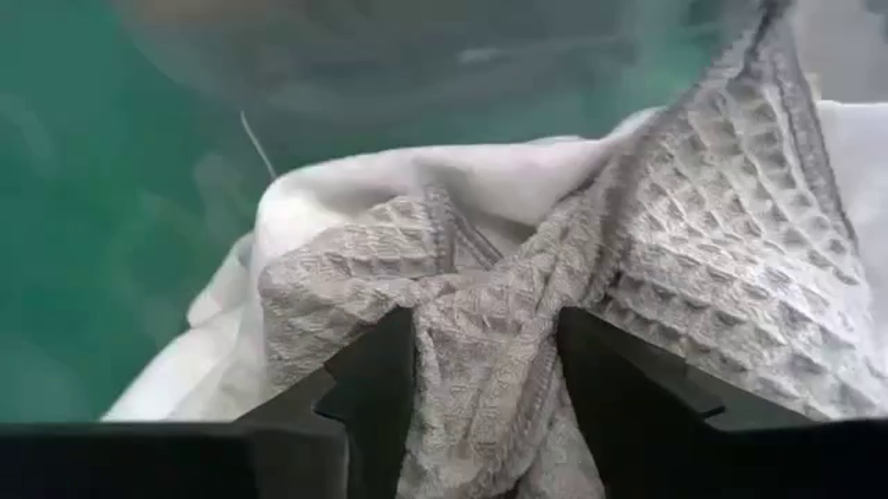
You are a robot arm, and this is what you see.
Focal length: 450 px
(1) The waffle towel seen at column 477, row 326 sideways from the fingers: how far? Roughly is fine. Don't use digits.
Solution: Left by four millimetres.
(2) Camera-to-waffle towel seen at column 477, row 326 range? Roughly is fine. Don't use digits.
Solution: One hundred seven millimetres.
